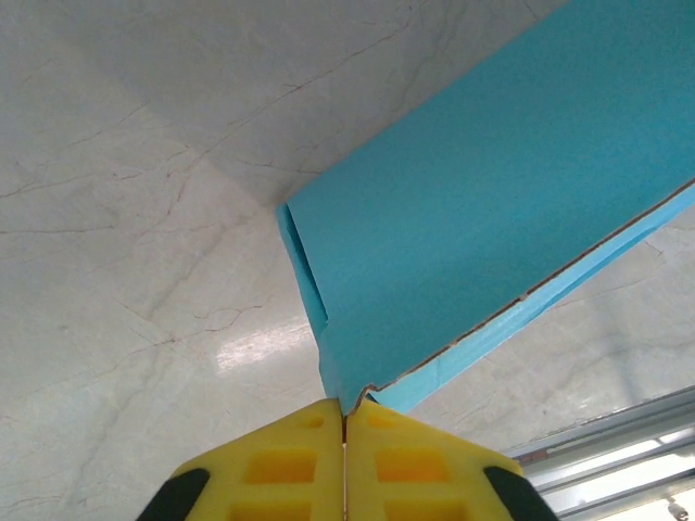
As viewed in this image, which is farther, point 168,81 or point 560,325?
point 560,325

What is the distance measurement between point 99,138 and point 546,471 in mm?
344

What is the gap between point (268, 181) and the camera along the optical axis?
0.22 meters

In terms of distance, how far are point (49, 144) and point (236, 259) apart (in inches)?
3.99

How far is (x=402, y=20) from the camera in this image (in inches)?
7.97

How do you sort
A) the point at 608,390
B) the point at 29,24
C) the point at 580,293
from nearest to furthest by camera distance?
the point at 29,24 → the point at 580,293 → the point at 608,390

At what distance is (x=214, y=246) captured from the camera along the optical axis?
0.726 feet

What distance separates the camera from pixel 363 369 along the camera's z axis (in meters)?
0.09

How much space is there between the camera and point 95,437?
0.797ft

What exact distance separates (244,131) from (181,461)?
0.20 metres

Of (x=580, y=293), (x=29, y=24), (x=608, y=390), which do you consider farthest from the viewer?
(x=608, y=390)

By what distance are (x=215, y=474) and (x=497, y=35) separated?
8.96 inches

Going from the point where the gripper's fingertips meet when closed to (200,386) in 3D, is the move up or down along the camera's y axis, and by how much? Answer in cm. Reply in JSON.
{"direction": "down", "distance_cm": 3.6}

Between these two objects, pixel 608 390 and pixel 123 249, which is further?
pixel 608 390

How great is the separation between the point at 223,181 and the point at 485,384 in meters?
0.20

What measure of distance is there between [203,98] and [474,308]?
170mm

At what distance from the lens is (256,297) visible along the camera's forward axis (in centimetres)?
23.2

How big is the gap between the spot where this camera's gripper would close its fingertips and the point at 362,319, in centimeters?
2.4

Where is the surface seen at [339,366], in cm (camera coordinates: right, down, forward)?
(0.0, 2.3, 9.3)

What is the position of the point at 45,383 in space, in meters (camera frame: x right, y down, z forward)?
(-0.161, 0.066, 0.230)

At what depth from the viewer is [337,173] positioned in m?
0.20

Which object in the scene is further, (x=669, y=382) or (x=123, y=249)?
(x=669, y=382)

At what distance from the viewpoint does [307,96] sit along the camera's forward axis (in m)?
0.21

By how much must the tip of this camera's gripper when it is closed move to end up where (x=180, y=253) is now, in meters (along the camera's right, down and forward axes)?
(-0.084, -0.040, 0.127)

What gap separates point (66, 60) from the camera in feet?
0.62

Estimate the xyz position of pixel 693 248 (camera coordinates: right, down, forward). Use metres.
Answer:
(0.216, -0.009, 0.259)

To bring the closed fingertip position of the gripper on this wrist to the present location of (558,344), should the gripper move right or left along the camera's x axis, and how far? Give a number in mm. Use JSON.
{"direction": "right", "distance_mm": 136}
